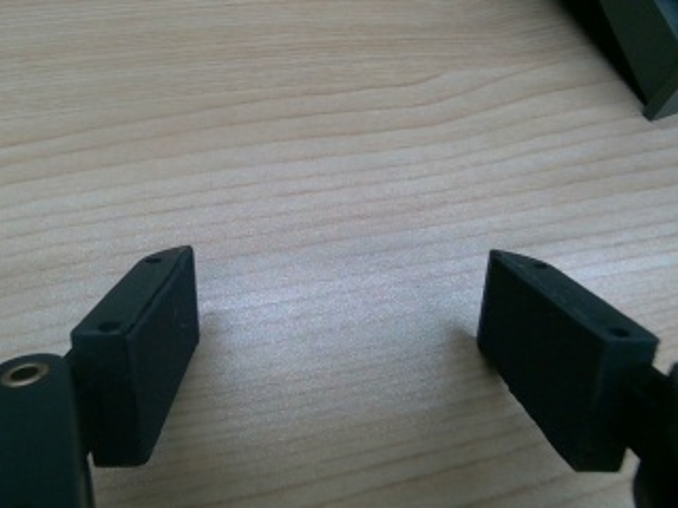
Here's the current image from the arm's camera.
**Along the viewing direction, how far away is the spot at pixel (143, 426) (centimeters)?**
6.4 cm

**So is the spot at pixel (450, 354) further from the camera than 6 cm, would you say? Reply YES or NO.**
YES

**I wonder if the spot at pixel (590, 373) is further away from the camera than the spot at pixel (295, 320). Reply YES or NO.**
NO

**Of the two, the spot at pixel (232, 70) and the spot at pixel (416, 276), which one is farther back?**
the spot at pixel (232, 70)

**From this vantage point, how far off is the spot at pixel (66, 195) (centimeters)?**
12.1 cm

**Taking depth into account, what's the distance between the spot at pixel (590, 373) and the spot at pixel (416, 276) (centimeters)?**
5.5 cm

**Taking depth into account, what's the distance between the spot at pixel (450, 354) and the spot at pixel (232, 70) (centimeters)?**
11.3 cm

